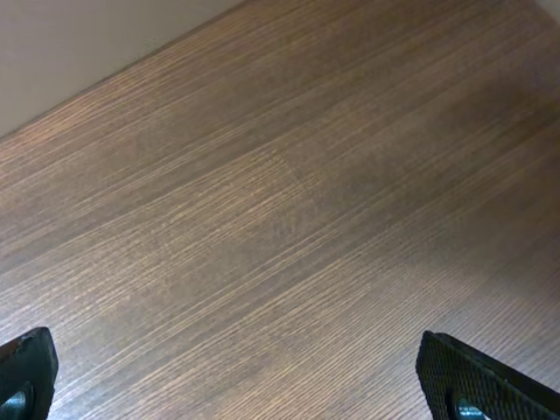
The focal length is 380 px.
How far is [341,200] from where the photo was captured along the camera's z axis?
0.336m

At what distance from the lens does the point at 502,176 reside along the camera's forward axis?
361mm

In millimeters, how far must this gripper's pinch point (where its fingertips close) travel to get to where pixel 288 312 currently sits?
217

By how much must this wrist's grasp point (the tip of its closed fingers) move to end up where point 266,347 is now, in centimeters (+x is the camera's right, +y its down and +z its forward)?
(-0.2, 7.3, 20.3)

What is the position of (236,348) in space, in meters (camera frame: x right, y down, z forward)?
(-0.035, 0.108, 0.294)

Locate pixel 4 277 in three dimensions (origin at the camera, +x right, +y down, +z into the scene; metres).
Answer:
(-0.223, 0.054, 0.285)

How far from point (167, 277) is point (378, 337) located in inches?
6.95

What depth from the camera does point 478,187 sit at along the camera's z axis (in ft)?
1.165

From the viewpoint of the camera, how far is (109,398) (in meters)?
0.273

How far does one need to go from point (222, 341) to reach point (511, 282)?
247 millimetres

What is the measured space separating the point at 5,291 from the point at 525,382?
34.0 cm

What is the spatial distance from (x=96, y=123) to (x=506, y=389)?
0.348 m

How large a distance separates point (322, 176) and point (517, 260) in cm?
18.1

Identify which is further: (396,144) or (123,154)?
(396,144)

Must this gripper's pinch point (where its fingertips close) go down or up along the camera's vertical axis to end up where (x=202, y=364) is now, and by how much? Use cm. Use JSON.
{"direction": "down", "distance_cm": 8.5}

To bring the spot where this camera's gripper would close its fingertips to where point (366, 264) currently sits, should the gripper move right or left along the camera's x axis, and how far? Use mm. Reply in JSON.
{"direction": "right", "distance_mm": 80}

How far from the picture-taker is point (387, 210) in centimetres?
33.9

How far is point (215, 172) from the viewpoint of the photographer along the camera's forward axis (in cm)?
32.9

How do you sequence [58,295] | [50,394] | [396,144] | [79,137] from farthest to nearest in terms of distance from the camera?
[396,144], [79,137], [58,295], [50,394]

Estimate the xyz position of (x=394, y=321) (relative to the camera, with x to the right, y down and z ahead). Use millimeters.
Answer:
(92, 90, 315)

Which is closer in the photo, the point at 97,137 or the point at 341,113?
the point at 97,137

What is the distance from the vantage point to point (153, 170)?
1.058ft

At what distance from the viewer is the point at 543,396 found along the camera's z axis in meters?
0.066

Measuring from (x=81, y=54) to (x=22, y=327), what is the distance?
0.223m

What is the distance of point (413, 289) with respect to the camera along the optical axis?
32.3cm

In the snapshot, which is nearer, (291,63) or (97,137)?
(97,137)

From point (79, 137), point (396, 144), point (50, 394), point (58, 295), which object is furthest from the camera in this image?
point (396, 144)
